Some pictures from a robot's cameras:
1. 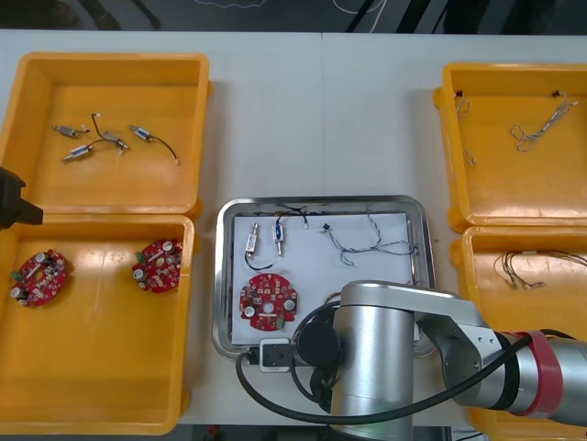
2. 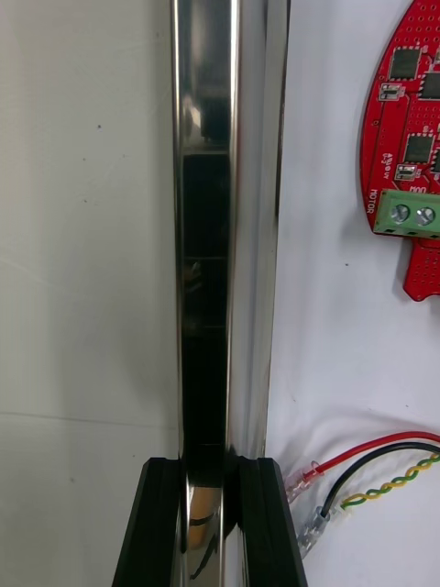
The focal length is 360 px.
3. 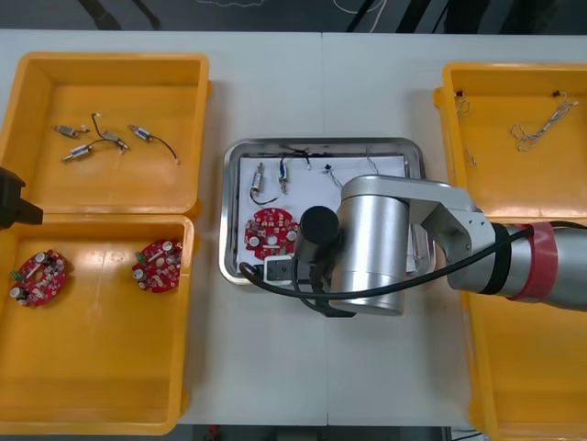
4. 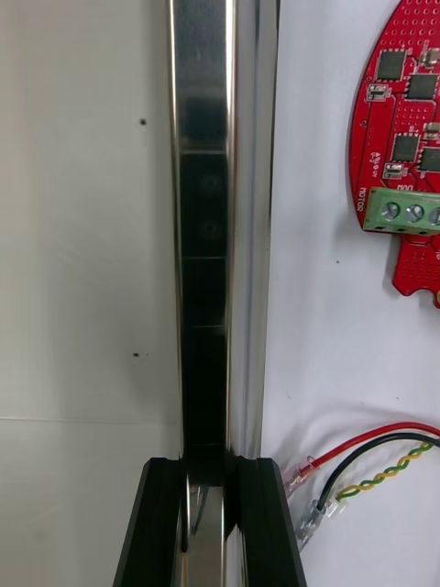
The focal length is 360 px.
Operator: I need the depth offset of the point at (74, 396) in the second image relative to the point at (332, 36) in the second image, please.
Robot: The point at (74, 396) in the second image is farther by 3.8 cm.
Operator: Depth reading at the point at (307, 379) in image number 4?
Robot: Roughly 11.2 cm.
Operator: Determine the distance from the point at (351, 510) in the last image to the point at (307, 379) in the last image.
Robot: Roughly 5.7 cm in a straight line.
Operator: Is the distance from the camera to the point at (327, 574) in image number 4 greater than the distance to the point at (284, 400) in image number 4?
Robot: Yes.
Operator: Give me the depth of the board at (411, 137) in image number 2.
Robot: That's 8.4 cm.
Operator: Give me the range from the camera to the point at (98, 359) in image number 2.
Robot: Its depth is about 11.5 cm.
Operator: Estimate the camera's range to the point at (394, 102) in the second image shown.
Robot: The depth is 8.3 cm.
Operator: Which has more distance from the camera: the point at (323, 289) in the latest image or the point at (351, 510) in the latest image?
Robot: My answer is the point at (351, 510) in the latest image.
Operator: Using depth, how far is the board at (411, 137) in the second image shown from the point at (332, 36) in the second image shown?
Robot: About 3.0 cm apart.
